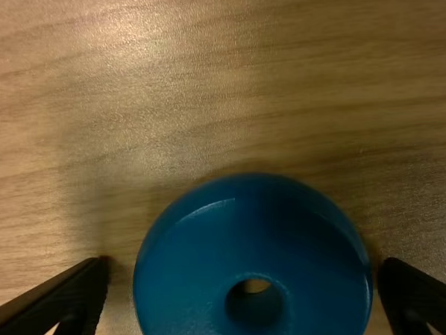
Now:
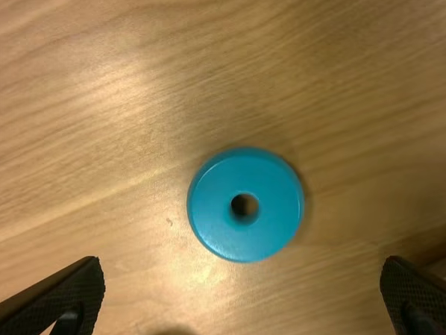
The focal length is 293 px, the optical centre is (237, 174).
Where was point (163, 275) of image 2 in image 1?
out of view
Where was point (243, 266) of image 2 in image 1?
out of view
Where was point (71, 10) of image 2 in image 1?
out of view
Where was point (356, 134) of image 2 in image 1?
out of view
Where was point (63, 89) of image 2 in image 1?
[423, 74]
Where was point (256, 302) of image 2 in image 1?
out of view
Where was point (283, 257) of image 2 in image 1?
out of view
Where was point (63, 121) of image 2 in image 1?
[396, 135]
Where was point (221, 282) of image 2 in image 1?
out of view
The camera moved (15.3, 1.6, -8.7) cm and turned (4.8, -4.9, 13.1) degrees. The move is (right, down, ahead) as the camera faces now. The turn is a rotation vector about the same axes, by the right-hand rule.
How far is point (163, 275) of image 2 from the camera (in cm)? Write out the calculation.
Match in image 1: out of view, so can't triangulate
Estimated depth ≈ 17.9 cm
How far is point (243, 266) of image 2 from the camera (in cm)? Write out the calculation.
Match in image 1: out of view, so can't triangulate
Estimated depth ≈ 17.6 cm
